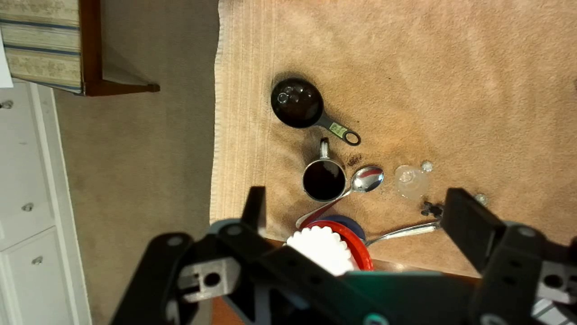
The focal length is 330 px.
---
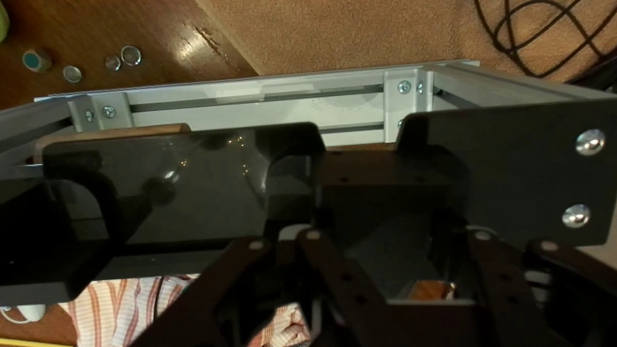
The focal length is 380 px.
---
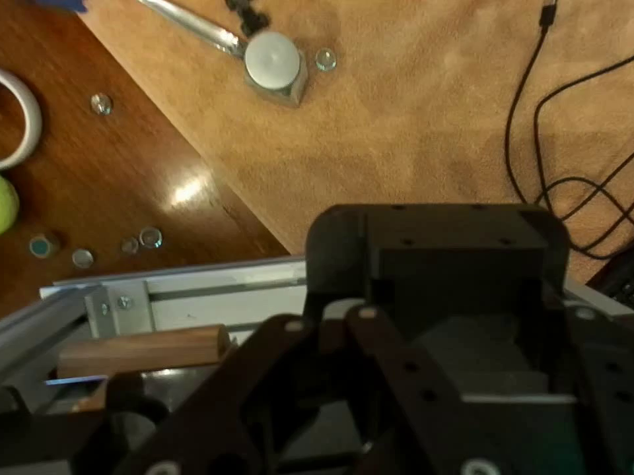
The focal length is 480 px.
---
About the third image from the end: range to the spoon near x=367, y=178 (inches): 23.1
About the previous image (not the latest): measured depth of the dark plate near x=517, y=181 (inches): 7.5
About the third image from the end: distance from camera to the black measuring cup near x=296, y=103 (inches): 23.0
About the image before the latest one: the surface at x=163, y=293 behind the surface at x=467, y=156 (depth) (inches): 11.6
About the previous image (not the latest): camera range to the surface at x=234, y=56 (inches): 16.8
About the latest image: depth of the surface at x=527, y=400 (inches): 3.7
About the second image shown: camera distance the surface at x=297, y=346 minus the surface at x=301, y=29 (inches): 4.7
